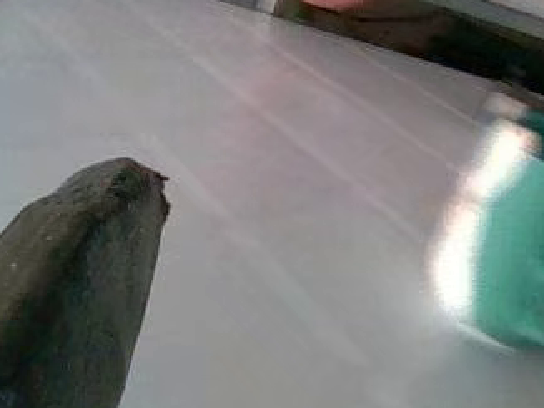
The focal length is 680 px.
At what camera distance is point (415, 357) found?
0.292 meters

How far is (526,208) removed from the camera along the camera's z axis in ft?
0.912

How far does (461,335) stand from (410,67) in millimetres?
442

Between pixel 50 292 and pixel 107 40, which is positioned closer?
pixel 50 292

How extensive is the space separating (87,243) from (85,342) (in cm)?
1.0

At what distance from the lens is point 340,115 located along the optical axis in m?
0.516

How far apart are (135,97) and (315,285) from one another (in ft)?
0.650

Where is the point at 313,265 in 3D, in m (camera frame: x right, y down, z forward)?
(0.021, 0.029, 0.327)

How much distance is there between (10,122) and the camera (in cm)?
36.4

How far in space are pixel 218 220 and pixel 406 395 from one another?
12.4 centimetres

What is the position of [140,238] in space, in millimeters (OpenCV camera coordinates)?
(-17, 4, 91)

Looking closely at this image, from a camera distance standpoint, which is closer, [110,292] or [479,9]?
[110,292]

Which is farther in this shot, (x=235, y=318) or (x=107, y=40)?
(x=107, y=40)

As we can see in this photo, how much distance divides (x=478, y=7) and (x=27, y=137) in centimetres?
53.5

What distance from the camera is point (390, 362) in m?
0.284

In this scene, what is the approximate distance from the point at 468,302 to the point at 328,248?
0.244 ft

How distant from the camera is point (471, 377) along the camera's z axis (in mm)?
291

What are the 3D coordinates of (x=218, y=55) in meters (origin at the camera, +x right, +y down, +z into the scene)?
(-0.044, -0.125, 0.559)

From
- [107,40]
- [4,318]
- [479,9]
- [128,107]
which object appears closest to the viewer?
[4,318]

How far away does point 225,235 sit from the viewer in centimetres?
32.7

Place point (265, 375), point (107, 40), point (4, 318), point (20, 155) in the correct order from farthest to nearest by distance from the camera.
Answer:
1. point (107, 40)
2. point (20, 155)
3. point (265, 375)
4. point (4, 318)

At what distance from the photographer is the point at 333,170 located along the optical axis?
426mm

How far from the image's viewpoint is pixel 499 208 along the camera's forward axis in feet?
0.941
